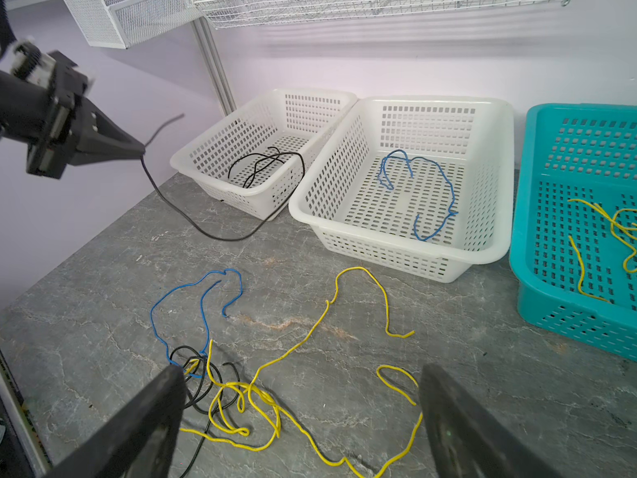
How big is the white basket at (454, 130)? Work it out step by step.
Physical size ~ 26.8 cm
Edges: (299, 185), (512, 191)
Apparent size = sqrt((512 - 299)**2 + (191 - 185)**2) = 213 px
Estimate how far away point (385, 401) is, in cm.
30.2
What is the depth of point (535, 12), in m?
0.40
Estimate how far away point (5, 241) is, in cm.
54.4
